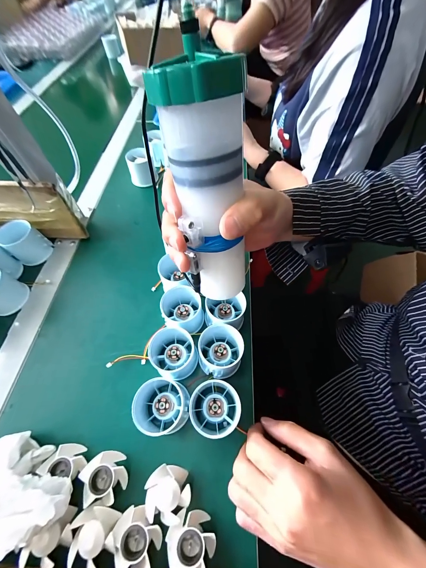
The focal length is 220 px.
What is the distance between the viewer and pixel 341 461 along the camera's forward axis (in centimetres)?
19.8

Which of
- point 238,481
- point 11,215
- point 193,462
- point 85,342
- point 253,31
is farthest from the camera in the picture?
point 253,31

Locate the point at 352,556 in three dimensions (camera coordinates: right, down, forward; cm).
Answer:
(10.1, 19.8, 16.4)

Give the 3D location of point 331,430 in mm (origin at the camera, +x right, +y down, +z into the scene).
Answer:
(208, 257, 394)

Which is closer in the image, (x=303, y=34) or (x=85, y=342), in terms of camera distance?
(x=85, y=342)

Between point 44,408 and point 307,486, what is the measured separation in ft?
0.956

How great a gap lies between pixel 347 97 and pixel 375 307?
39.6 cm

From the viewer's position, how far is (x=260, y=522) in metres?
0.188

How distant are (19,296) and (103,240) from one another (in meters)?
0.151

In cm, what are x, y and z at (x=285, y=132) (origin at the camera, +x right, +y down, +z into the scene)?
(15.8, -32.9, 48.9)

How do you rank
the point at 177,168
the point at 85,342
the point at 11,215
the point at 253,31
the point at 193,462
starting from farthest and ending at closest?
the point at 253,31
the point at 11,215
the point at 85,342
the point at 193,462
the point at 177,168

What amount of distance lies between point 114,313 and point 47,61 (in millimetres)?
1242

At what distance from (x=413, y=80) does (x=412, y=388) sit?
0.456m

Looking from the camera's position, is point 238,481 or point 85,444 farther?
point 85,444

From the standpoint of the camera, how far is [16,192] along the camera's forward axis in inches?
12.99

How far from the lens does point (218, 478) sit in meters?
0.239

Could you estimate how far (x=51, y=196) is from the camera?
1.066ft

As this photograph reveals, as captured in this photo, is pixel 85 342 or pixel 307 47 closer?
pixel 85 342

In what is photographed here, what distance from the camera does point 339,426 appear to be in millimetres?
387

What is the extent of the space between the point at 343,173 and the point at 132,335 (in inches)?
17.52

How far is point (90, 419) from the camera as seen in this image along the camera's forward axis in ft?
0.870

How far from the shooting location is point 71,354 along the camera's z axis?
30.4 centimetres

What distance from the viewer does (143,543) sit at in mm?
204
